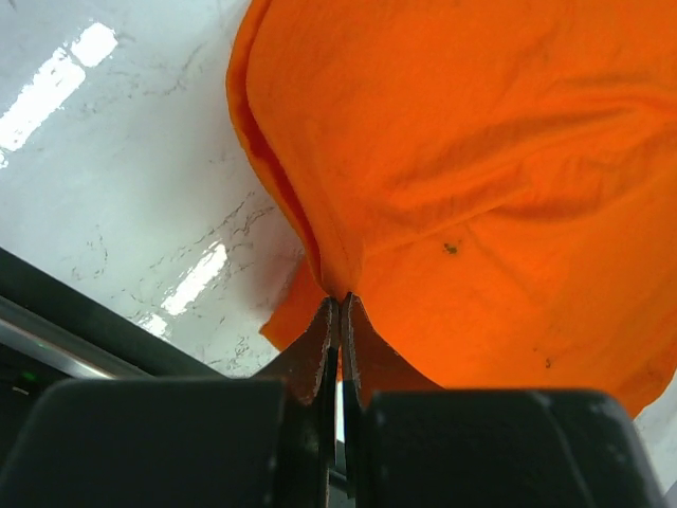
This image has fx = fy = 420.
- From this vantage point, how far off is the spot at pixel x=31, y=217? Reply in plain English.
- From the lens, the spot at pixel x=31, y=217 is about 183 millimeters away.
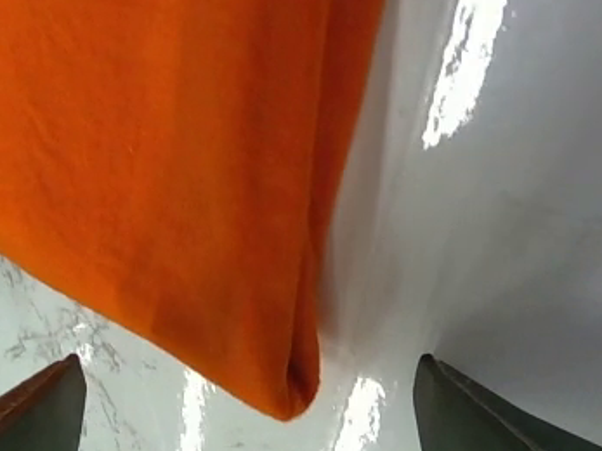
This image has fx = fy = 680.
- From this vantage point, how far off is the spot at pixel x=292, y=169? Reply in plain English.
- From the lens, the spot at pixel x=292, y=169 is about 137 millimeters away.
